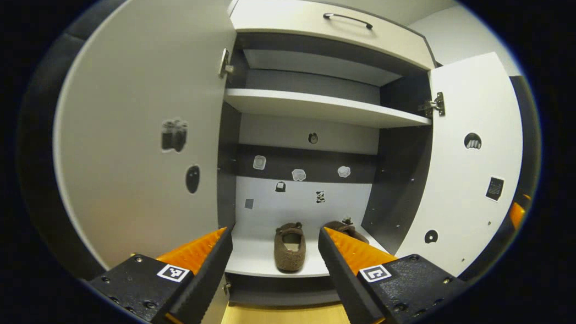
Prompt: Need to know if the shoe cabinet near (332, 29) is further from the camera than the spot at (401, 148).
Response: no

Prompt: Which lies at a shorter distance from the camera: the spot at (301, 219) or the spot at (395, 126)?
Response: the spot at (395, 126)

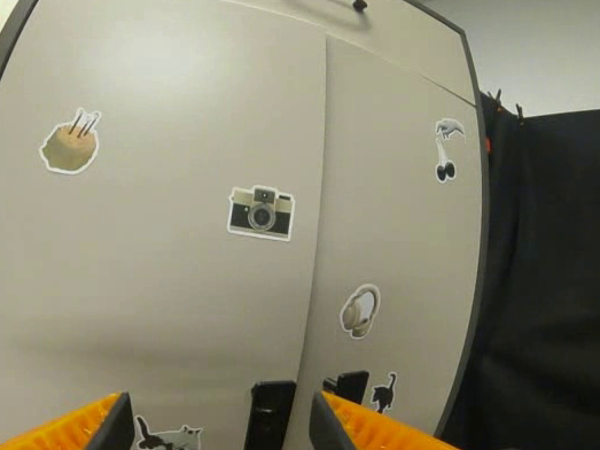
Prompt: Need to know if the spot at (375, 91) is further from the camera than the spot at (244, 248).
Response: yes

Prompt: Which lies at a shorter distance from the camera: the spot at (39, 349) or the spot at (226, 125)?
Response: the spot at (39, 349)

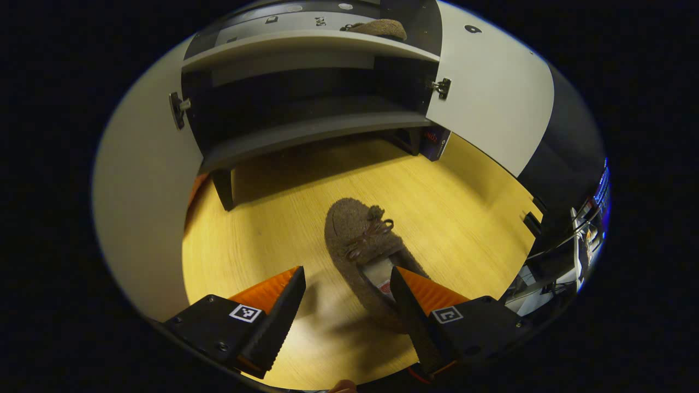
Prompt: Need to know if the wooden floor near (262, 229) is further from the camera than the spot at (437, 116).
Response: no

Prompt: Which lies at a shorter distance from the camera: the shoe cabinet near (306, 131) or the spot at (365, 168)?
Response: the shoe cabinet near (306, 131)

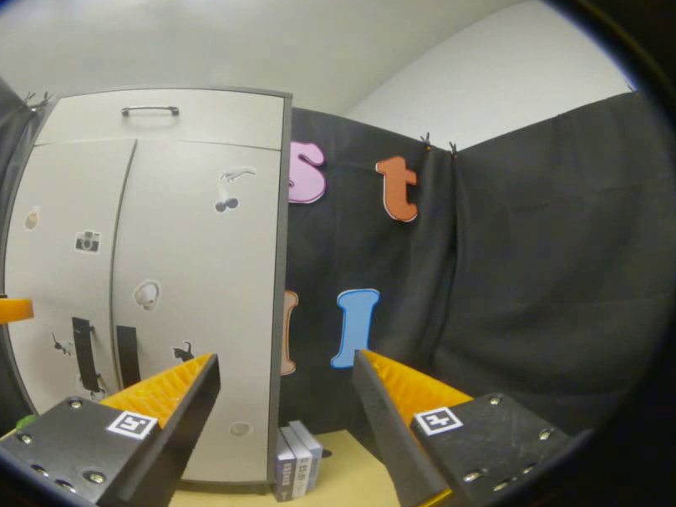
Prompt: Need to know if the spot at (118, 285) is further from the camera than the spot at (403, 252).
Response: no

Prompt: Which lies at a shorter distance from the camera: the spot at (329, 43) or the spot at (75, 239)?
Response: the spot at (75, 239)

